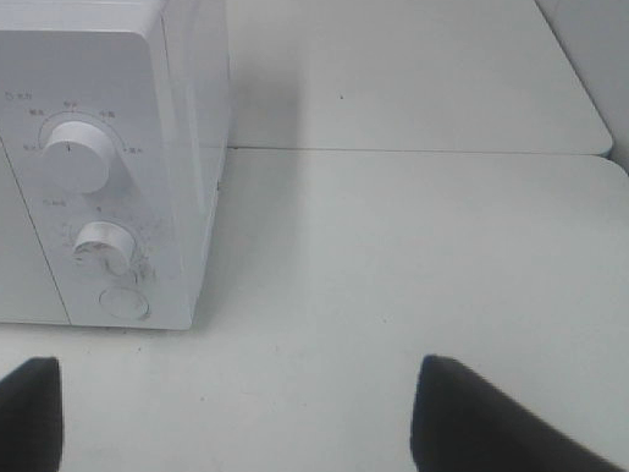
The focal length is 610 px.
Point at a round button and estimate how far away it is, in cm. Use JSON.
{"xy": [79, 154], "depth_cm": 32.2}
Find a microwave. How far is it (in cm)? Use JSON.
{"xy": [38, 115], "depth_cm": 32.7}
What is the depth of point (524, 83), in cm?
69.9
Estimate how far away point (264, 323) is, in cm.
47.8
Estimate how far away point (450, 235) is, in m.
0.538
